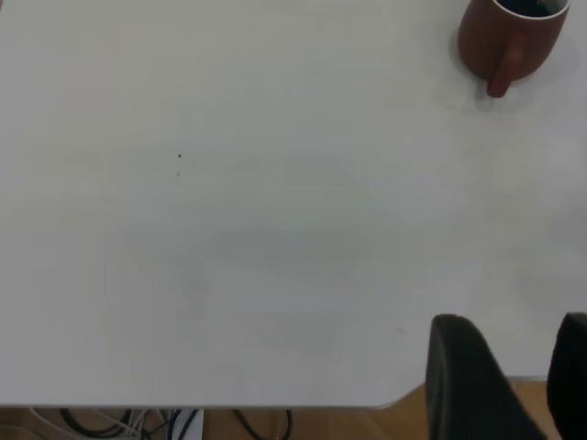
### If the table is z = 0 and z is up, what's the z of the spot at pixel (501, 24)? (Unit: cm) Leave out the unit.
6.9

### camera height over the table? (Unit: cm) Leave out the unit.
45.6

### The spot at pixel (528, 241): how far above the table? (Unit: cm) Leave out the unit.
0.0

